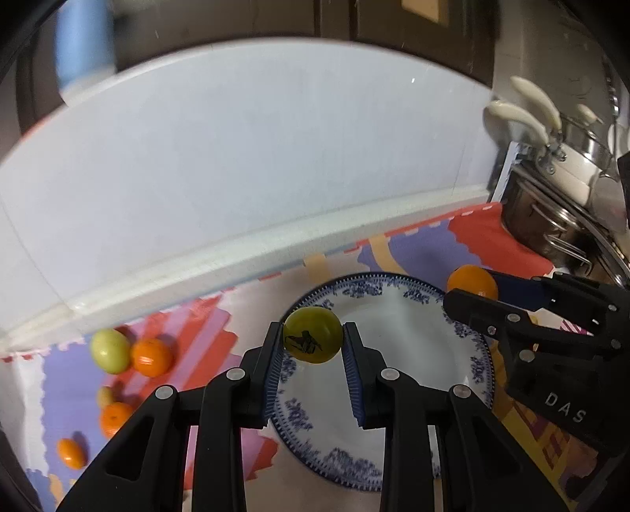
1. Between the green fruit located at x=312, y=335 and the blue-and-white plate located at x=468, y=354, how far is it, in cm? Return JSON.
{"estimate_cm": 18.3}
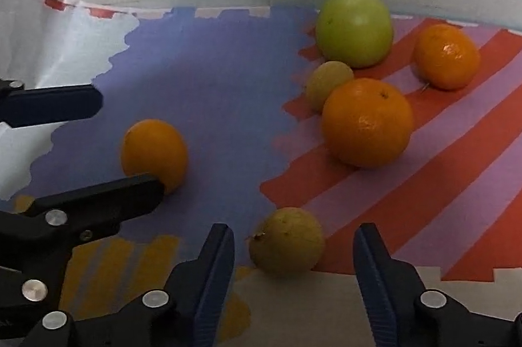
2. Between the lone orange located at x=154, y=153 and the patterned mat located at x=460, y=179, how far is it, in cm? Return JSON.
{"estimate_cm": 14.0}
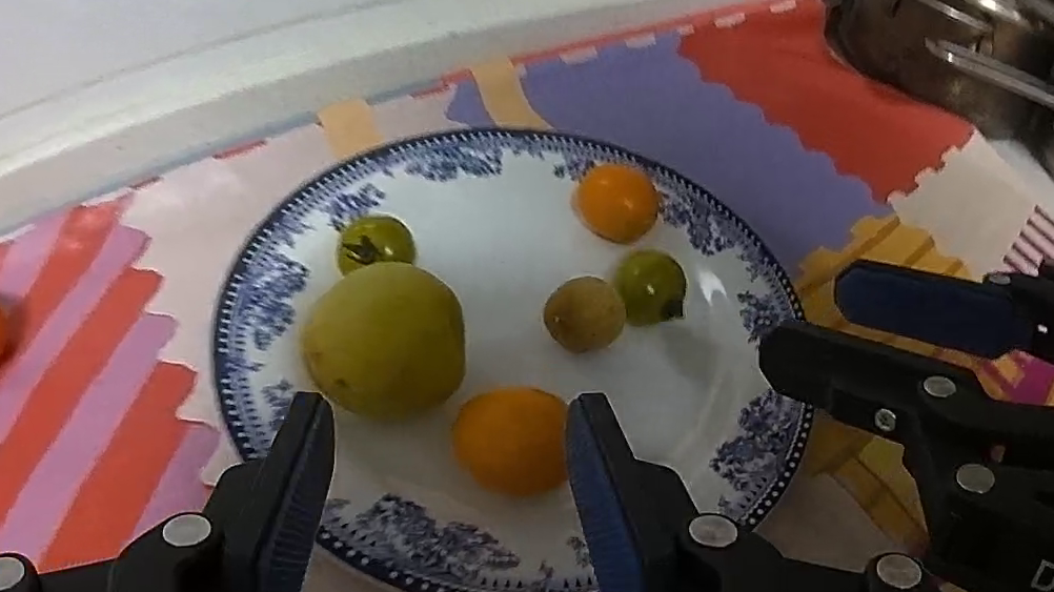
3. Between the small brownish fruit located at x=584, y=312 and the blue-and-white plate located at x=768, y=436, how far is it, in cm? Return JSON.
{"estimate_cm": 7.5}
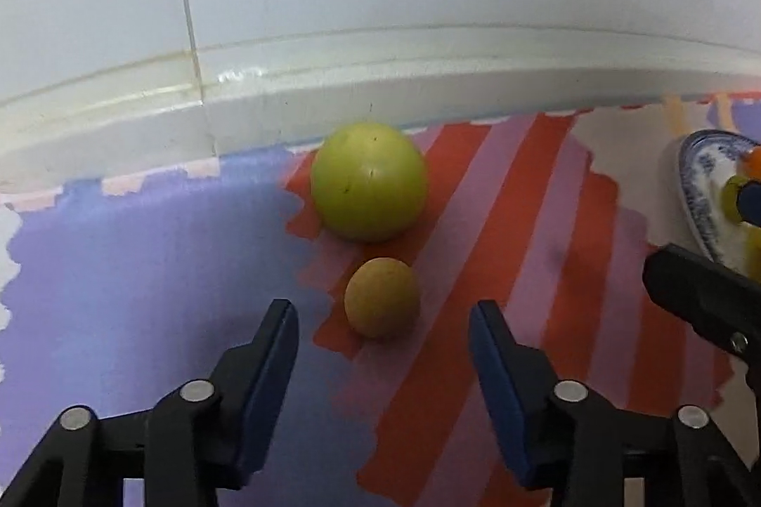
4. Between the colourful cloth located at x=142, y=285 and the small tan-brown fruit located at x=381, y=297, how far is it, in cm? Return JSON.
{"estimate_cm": 9.9}
